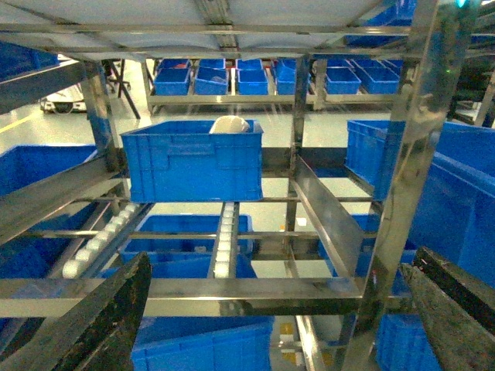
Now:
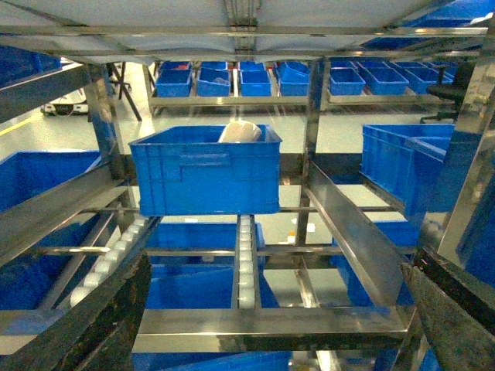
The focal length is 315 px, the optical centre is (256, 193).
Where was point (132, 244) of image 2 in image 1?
[122, 227]
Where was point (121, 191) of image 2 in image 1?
[116, 182]
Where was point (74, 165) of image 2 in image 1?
[72, 158]
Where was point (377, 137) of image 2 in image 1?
[359, 131]
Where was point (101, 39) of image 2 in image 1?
[94, 37]
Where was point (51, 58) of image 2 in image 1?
[48, 54]
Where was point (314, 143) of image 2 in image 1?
[301, 138]
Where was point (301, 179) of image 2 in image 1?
[288, 172]
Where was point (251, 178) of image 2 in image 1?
[235, 168]
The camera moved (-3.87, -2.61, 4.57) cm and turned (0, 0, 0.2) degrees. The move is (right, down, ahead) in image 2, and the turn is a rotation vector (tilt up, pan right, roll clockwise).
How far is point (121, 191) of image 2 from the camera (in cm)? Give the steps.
Match in image 1: (116, 182)
Lens distortion: small
Without the rotation = (116, 182) rotated by (0, 0, -0.2) degrees = (116, 182)
Parallax in y = 182 - 191 = -9 px, too small to triangulate
Depth: about 102.6 cm
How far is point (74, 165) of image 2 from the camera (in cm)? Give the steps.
Match in image 1: (72, 158)
Lens distortion: small
Without the rotation = (72, 158) rotated by (0, 0, -0.2) degrees = (72, 159)
Parallax in y = 159 - 165 = -6 px, too small to triangulate
Depth: about 110.8 cm
